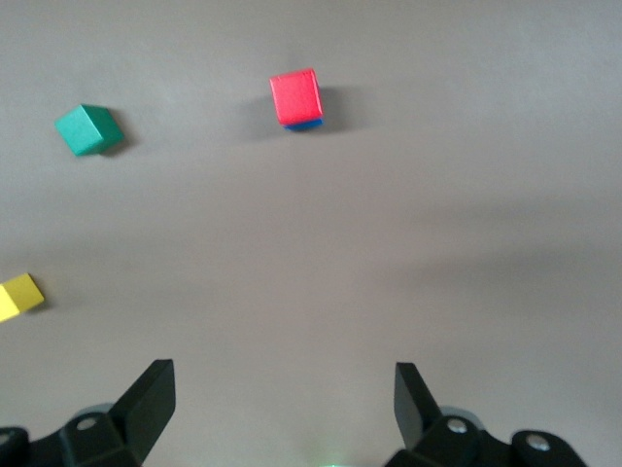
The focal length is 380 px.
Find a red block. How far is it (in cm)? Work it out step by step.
Location: (294, 89)
Edge pixels: (291, 72), (301, 123)
Span in pixels = √((301 − 291)² + (123 − 72)²) = 52 px
Actual span ≈ 5.4 cm
Depth = focal length × actual span ÷ span in pixels = 380 × 5.4 ÷ 52 = 39.5 cm
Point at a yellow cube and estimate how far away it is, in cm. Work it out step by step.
Location: (20, 296)
Edge pixels: (8, 281), (23, 312)
Span in pixels = √((23 − 8)² + (312 − 281)²) = 34 px
Actual span ≈ 5.1 cm
Depth = focal length × actual span ÷ span in pixels = 380 × 5.1 ÷ 34 = 57.0 cm
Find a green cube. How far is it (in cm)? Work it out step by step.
Location: (89, 130)
Edge pixels: (67, 143), (111, 116)
Span in pixels = √((111 − 67)² + (143 − 116)²) = 52 px
Actual span ≈ 6.6 cm
Depth = focal length × actual span ÷ span in pixels = 380 × 6.6 ÷ 52 = 48.2 cm
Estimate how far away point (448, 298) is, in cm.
55.9
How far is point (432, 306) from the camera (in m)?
0.564
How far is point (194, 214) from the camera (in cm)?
55.0
